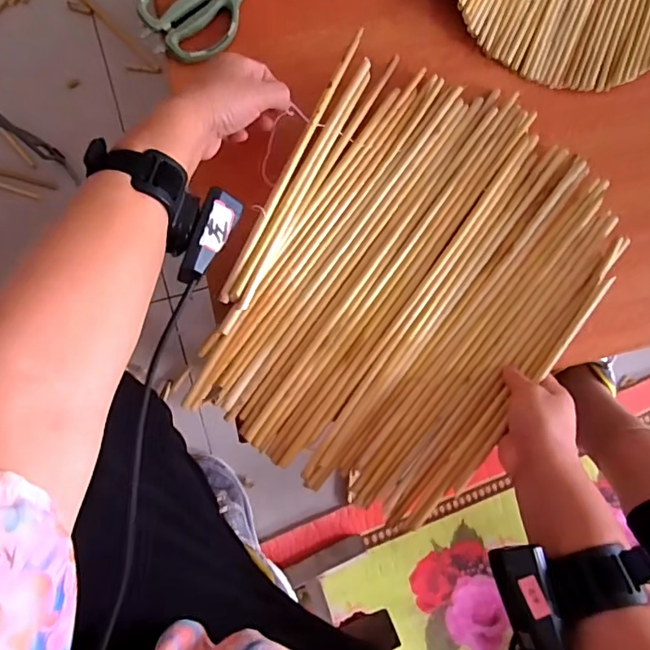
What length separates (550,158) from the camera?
541 millimetres

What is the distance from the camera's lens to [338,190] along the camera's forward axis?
0.51 meters

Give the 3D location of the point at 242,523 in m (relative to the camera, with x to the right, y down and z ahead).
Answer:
(-0.106, 0.250, 0.661)

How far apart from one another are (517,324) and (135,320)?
367 mm

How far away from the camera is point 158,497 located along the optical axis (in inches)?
15.82

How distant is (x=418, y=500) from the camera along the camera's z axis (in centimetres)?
49.7

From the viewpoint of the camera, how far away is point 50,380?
0.24 metres

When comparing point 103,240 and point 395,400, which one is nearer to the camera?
point 103,240

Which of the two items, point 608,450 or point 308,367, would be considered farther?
point 608,450

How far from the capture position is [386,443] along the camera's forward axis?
499 mm

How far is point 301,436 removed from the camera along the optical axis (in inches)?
19.26

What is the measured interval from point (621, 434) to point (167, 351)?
1.878ft

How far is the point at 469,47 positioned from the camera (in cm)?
54.9

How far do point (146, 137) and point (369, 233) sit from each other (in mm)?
254

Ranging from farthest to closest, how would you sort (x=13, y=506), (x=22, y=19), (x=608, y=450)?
(x=22, y=19) > (x=608, y=450) > (x=13, y=506)

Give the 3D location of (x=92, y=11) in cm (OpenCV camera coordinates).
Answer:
(-36.1, -48.6, 74.1)

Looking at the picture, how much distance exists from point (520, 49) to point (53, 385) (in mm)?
577

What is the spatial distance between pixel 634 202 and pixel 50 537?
624 millimetres

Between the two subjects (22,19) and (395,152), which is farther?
(22,19)

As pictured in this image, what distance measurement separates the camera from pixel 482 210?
53.1 cm

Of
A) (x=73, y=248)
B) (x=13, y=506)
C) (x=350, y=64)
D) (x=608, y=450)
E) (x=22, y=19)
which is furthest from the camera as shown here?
(x=22, y=19)

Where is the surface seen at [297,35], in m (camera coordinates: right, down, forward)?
(-0.030, -0.312, 0.523)

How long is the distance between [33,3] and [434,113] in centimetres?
65.8
